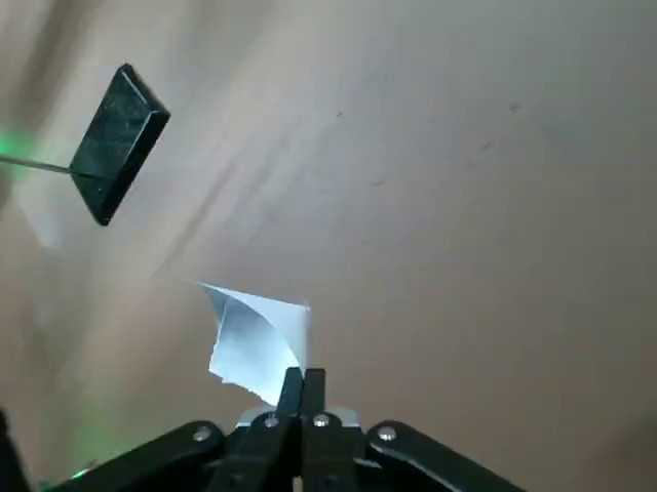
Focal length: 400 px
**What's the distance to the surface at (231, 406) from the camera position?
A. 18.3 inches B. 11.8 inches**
A

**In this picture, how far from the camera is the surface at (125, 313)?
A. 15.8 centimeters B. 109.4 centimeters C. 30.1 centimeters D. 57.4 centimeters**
D

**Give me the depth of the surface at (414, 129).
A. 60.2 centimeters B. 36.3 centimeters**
B

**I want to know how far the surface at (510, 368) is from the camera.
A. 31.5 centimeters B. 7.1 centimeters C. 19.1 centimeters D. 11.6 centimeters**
A

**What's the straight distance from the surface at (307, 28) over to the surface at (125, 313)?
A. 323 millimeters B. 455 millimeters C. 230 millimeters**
B

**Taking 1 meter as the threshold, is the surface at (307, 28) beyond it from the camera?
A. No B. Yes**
A

